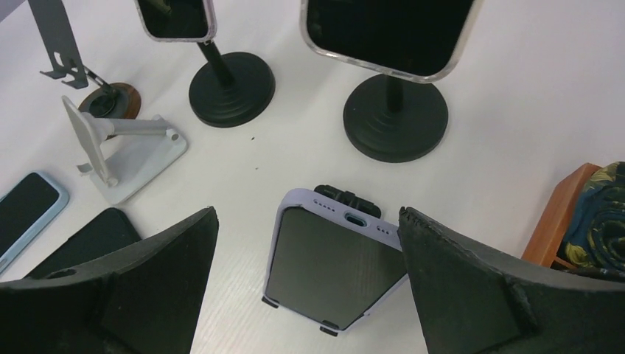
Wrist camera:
Question: The lavender-cased phone @ column 332, row 269 is how far from the camera? Measure in centimetres. Digits only.
Answer: 19

Question: Compare the depth of point column 362, row 245 and point column 102, row 135; which is closer to the camera?
Answer: point column 362, row 245

Question: Is point column 167, row 32 more remote from the camera than point column 351, row 311?
Answer: yes

Question: How far does the camera sit from point column 494, row 324? Measure in centimetres. Digits only.
Answer: 7

Question: Which is more close to camera, point column 216, row 185 or point column 232, row 21?
Answer: point column 216, row 185

Question: Can you estimate how far point column 232, row 21 is from the lavender-cased phone @ column 332, row 269? Measure in centimetres. Digits only.
Answer: 42

